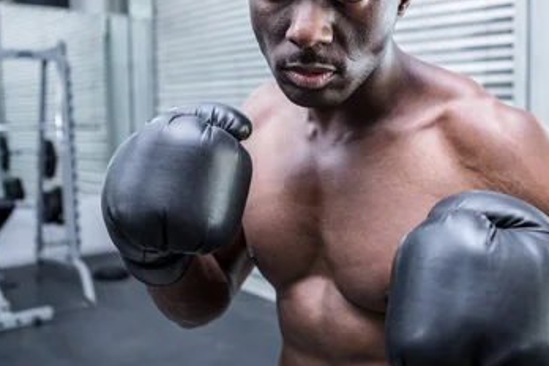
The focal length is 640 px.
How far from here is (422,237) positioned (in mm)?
675

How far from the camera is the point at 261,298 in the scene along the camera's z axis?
4.26m

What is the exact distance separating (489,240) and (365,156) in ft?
0.99

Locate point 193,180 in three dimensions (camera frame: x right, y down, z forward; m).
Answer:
(-0.11, 0.00, 0.87)

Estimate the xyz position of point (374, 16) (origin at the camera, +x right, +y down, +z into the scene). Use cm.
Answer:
(12, -20, 76)

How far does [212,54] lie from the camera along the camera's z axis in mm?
4510

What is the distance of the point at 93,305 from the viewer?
4.24 metres

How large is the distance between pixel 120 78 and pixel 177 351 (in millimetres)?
2803

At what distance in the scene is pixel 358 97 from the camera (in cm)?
92

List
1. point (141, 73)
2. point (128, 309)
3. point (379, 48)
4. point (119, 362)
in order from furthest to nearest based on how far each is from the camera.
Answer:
point (141, 73) → point (128, 309) → point (119, 362) → point (379, 48)

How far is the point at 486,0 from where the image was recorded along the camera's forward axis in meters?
2.62

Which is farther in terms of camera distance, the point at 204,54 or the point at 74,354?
the point at 204,54

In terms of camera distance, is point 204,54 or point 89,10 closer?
point 204,54

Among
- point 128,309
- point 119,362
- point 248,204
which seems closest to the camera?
point 248,204

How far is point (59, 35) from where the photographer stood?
5489mm

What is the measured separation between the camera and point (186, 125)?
3.04 feet

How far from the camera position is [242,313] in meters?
3.99

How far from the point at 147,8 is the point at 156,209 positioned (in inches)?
184

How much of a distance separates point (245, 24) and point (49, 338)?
221 centimetres

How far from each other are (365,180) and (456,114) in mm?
158

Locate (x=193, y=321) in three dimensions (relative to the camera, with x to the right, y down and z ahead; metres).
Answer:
(-0.14, 0.23, 1.12)

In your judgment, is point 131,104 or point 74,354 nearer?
point 74,354
